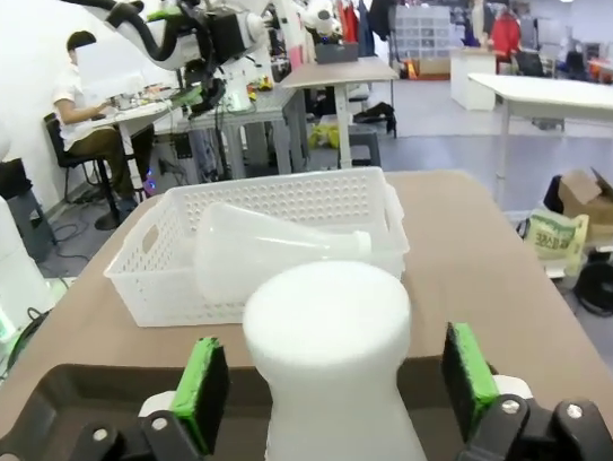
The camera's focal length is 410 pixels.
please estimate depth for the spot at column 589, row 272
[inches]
approximately 59.8 in
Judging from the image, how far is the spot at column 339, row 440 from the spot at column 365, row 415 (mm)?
approximately 13 mm
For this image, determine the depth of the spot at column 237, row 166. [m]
approximately 2.249 m
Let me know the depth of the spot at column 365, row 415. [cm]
approximately 11.3 cm
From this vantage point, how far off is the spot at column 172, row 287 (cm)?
approximately 36.4 cm
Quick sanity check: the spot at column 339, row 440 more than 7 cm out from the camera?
yes
